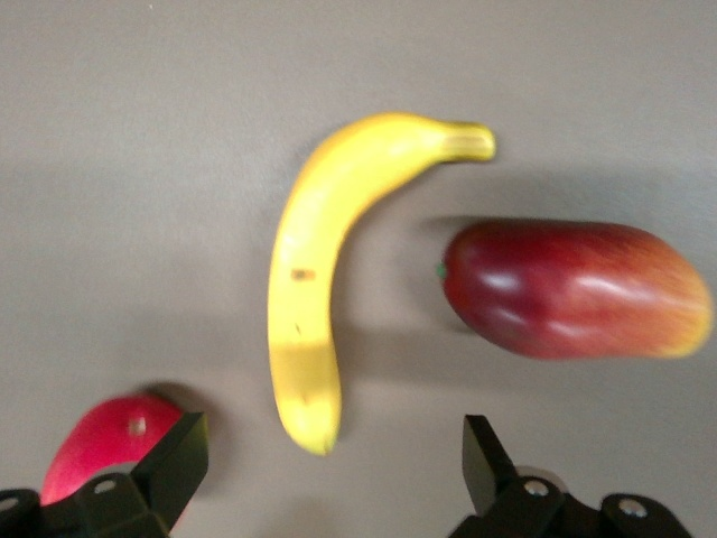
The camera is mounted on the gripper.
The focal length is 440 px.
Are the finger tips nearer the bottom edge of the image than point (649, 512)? no
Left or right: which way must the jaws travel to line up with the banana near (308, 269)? left
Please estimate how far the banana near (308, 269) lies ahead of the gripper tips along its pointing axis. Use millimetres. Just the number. 46
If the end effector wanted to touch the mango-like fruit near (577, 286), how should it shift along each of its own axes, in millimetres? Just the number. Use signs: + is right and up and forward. 97, 56, 15
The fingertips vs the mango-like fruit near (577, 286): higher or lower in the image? lower
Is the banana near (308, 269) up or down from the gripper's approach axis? up
